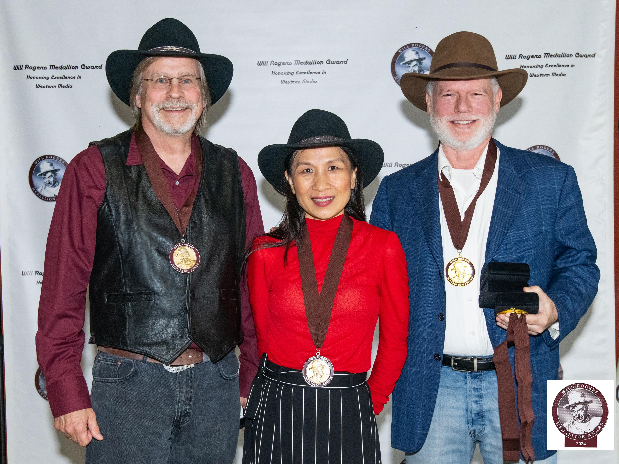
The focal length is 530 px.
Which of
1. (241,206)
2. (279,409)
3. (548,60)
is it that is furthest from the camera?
(548,60)

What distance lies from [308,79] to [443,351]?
1977 mm

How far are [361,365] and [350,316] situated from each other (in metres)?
0.19

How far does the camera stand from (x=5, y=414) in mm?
3211

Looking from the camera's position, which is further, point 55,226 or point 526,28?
point 526,28

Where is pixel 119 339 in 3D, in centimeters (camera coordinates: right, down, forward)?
(-71, 40, 198)

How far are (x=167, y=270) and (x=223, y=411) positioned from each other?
0.60 metres

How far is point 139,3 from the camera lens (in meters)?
3.28

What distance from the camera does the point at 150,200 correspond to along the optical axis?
6.70 ft

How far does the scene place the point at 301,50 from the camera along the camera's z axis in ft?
10.9

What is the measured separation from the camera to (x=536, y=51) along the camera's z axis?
3.22 metres

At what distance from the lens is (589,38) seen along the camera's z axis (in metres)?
3.17

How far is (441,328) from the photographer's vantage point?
203 cm

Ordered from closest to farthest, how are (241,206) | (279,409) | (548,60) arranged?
(279,409) → (241,206) → (548,60)

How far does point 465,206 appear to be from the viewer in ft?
7.05

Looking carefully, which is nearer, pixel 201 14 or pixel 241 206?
pixel 241 206

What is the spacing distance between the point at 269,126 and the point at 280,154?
50.7 inches

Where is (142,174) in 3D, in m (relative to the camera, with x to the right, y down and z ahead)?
(-0.65, -0.22, 2.06)

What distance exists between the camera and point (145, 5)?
10.8 ft

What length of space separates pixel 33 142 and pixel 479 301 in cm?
281

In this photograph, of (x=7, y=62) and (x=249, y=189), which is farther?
(x=7, y=62)

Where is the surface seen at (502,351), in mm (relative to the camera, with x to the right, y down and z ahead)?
(706, 440, 1940)

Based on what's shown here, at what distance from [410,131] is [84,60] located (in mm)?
2086
